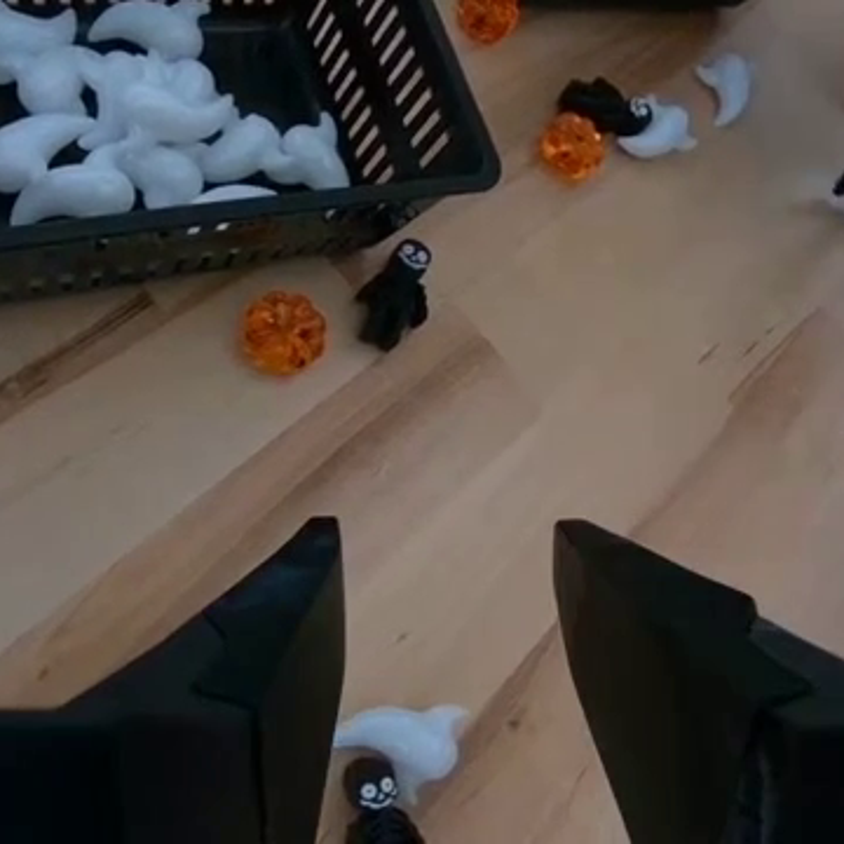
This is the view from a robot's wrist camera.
The orange pumpkin at (282, 317) lies to the gripper's left.
Seen from the wrist camera, the white ghost at (413, 737) is offset from the fingertips by 0.6 cm to the left.
The gripper's vertical error to the white ghost at (413, 737), expressed in its own frame, is 8.1 cm down.
